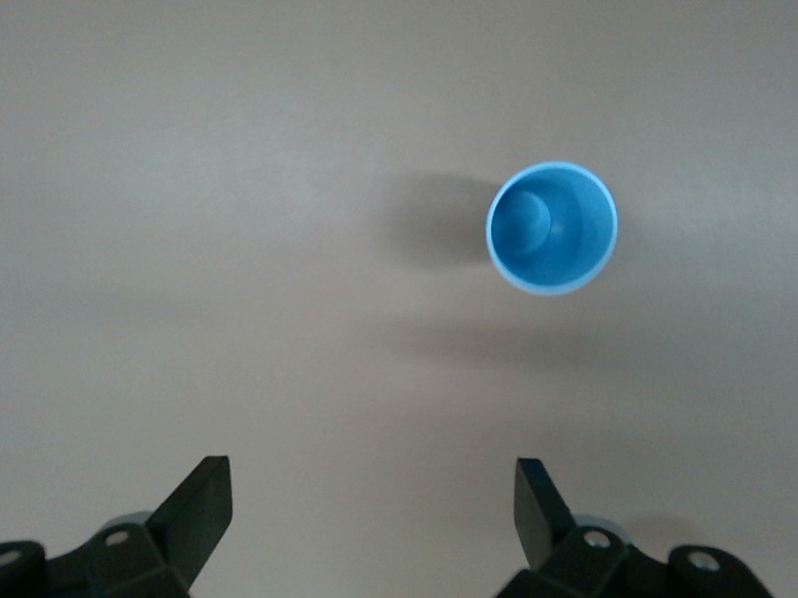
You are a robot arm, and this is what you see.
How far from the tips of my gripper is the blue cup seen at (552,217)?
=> 299 mm.
